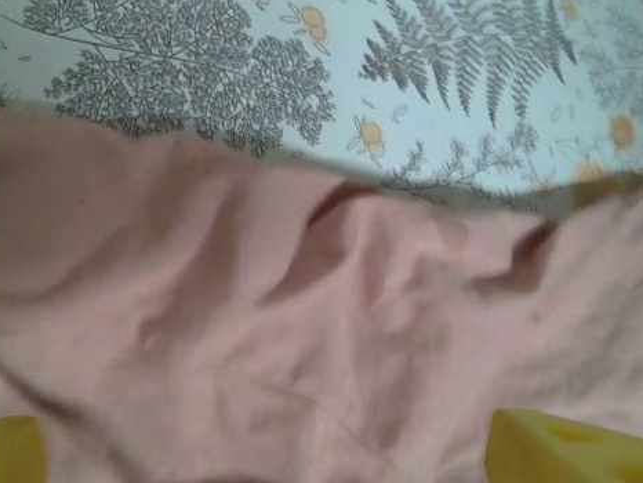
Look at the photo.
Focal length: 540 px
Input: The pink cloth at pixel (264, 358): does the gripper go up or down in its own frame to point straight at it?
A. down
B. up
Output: A
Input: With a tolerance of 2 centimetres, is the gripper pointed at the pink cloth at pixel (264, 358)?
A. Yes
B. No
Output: B
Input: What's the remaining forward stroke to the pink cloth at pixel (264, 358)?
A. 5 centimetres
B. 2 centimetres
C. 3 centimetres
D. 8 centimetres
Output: D
